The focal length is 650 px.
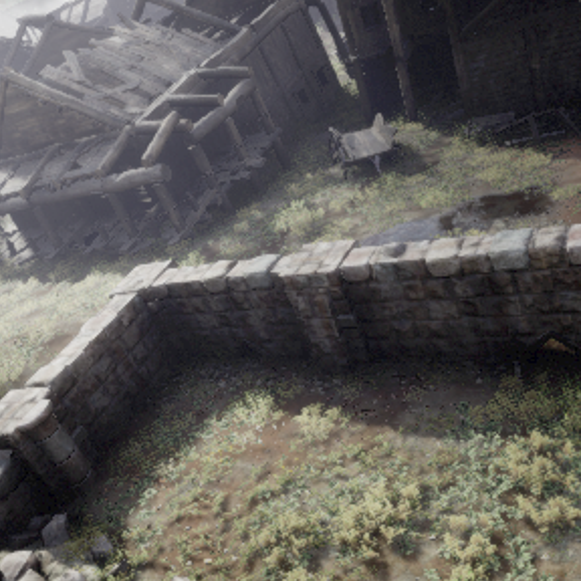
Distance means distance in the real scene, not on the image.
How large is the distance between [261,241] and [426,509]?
12.5 m

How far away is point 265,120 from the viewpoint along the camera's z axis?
2692 centimetres

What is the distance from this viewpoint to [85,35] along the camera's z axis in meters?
40.5

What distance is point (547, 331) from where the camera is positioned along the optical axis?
1178 centimetres

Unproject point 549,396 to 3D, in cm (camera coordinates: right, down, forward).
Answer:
(462, 192, 1143)

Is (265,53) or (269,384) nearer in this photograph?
(269,384)

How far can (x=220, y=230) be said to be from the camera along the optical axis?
73.0 feet

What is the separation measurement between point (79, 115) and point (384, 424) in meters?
18.4

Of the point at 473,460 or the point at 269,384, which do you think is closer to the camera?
the point at 473,460

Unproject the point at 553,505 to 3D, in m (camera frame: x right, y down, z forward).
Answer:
(3.85, 3.16, 9.25)

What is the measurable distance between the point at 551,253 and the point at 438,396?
132 inches

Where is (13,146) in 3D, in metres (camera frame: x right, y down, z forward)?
(-11.80, -6.05, 27.91)

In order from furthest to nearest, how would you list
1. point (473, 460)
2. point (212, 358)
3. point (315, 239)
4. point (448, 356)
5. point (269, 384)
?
point (315, 239), point (212, 358), point (269, 384), point (448, 356), point (473, 460)

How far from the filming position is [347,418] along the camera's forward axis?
12.4 meters

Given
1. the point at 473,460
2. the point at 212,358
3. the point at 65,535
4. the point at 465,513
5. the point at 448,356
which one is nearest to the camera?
the point at 465,513

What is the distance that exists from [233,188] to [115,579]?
60.2 feet

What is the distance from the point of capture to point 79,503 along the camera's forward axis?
12.5 metres

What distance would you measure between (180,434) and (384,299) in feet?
16.8

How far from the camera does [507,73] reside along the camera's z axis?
2473cm

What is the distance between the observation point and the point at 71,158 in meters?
24.9

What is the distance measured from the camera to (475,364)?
12823 millimetres

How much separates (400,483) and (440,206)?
1142cm

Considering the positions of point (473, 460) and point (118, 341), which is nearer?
point (473, 460)
